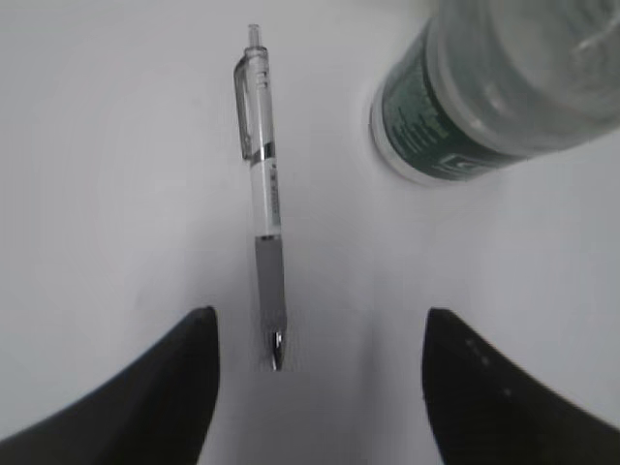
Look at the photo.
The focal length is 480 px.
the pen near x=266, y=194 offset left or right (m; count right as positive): -0.02
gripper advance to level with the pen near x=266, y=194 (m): 0.09
